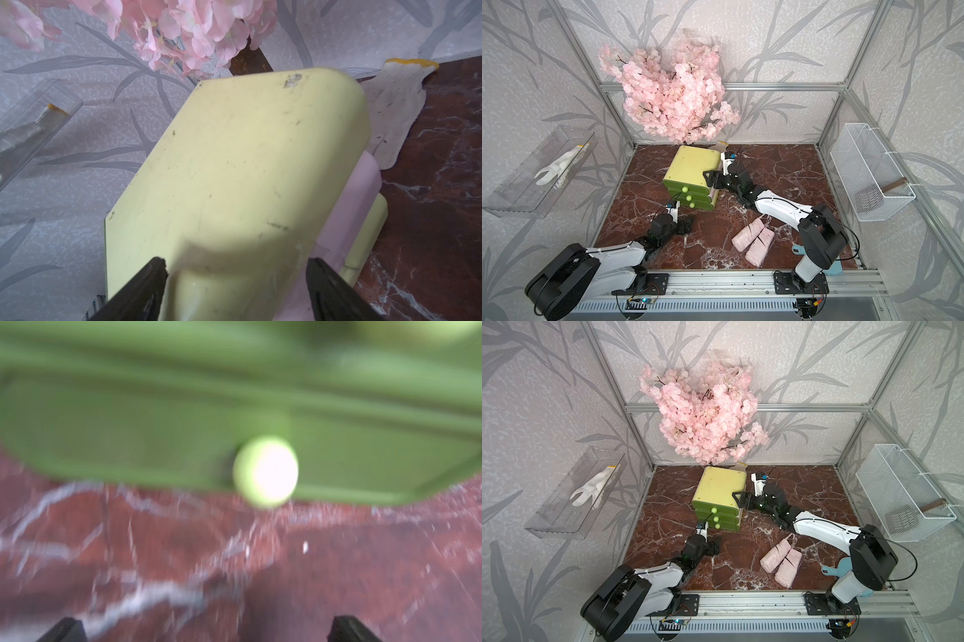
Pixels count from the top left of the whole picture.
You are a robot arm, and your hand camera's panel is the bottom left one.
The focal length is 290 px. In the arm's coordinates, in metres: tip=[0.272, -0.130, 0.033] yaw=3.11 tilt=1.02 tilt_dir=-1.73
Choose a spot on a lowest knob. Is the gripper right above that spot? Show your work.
Lowest knob: at (266, 471)
Going straight down, the gripper lands at: (195, 635)
Gap right in the image ≈ 0.014 m
Gap up in the image ≈ 0.041 m
Image right, in the arm's axes = (cos(yaw), sin(yaw)) = (cos(3.11), sin(3.11)) = (-1.000, 0.032)
Image up, in the arm's axes = (-sin(yaw), cos(yaw)) = (-0.032, -1.000)
Move = gap right * image right + gap up * image up = 0.014 * (-1.000, 0.032) + 0.041 * (-0.032, -1.000) = (-0.015, -0.041) m
New position = tip + move = (0.272, -0.130) + (-0.015, -0.041) = (0.257, -0.171) m
Distance to move = sqrt((-0.015)^2 + (-0.041)^2) = 0.044 m
Lined up (within 0.02 m)? 0.044 >= 0.02, so no
